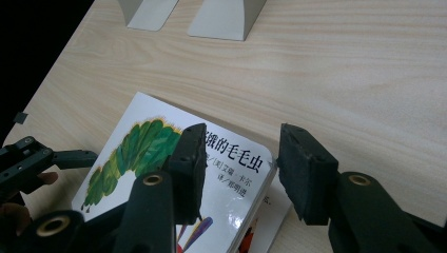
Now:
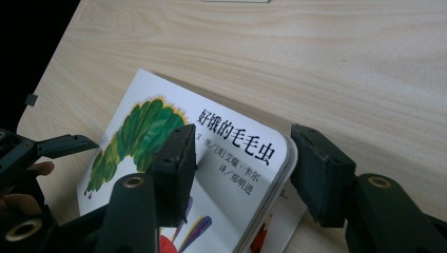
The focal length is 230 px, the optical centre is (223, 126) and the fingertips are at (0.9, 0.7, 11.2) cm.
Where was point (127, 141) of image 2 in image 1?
[127, 157]
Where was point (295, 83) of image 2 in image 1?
[263, 107]
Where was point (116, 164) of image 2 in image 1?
[116, 179]
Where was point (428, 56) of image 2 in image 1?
[358, 88]
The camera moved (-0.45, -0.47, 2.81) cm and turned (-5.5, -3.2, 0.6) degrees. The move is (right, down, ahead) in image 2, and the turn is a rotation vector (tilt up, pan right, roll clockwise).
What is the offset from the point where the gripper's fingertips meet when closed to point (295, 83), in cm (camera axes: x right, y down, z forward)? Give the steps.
Same point in image 1: (263, 107)
Lens distortion: small
Corrected for the turn = (263, 107) rotated by (5.5, 3.2, -0.6) degrees = (277, 84)
Disparity in x = 277 − 295 = -18 px
Pixels from centre = 277 − 223 = 54 px
Depth = (focal length × move right − pixels from centre × move ahead) / disparity = (230 × (-0.45) − 54 × 2.81) / (-18) = (-103.5 − 151.74) / (-18) = -255.24 / (-18) = 14.2 cm
Right of the camera = (x − centre x) × depth / focal length = (295 − 223) × 14.2 / 230 = 4.4 cm
Down from the camera = (y − centre y) × depth / focal length = (83 − 126) × 14.2 / 230 = -2.7 cm
From the fingertips = (right, down, depth) − fingertips = (4.4, -2.7, 14.2) − (0.9, 0.7, 11.2) = (3.5, -3.4, 3.0) cm
If I closed now, would that point be between the fingertips? no
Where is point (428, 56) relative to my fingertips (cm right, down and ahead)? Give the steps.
Same point in image 1: (358, 88)
Lens distortion: small
Corrected for the turn = (358, 88) rotated by (5.5, 3.2, -0.6) degrees = (379, 61)
Disparity in x = 379 − 428 = -49 px
Pixels from centre = 379 − 223 = 156 px
Depth = (focal length × move right − pixels from centre × move ahead) / disparity = (230 × (-0.45) − 156 × 2.81) / (-49) = (-103.5 − 438.36) / (-49) = -541.86 / (-49) = 11.1 cm
Right of the camera = (x − centre x) × depth / focal length = (428 − 223) × 11.1 / 230 = 9.9 cm
Down from the camera = (y − centre y) × depth / focal length = (56 − 126) × 11.1 / 230 = -3.4 cm
From the fingertips = (right, down, depth) − fingertips = (9.9, -3.4, 11.1) − (0.9, 0.7, 11.2) = (9.0, -4.1, -0.1) cm
If I closed now, would that point be between the fingertips? no
